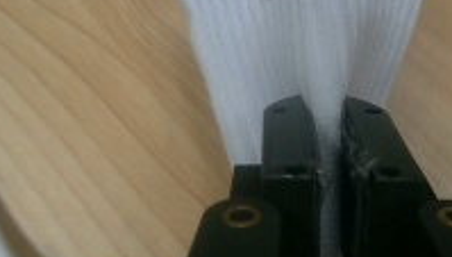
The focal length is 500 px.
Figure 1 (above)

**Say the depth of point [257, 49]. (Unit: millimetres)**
Approximately 118 mm.

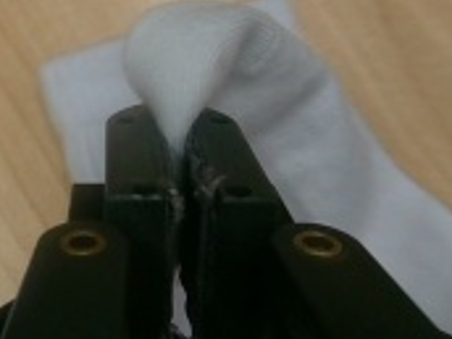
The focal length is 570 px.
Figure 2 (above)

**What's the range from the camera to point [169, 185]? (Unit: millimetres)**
Its depth is about 82 mm.

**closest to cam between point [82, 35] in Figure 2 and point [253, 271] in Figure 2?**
Point [253, 271] in Figure 2.

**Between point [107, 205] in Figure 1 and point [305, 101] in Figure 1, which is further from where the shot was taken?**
Point [107, 205] in Figure 1 is further away.

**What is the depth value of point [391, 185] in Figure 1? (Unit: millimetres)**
Roughly 74 mm from the viewpoint.

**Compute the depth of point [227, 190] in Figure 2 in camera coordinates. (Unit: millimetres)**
The camera is 80 mm from point [227, 190] in Figure 2.

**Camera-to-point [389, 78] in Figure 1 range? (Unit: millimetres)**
Estimated at 124 mm.

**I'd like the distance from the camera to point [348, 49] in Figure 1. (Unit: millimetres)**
Close to 107 mm.

